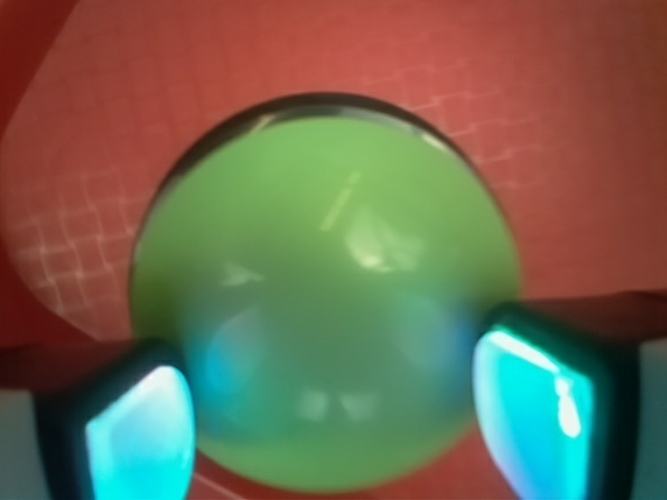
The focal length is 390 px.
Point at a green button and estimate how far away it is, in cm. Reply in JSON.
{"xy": [323, 279], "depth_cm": 6.4}
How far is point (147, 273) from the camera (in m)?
0.064
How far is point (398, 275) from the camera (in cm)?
6.5
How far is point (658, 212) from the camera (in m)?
0.102
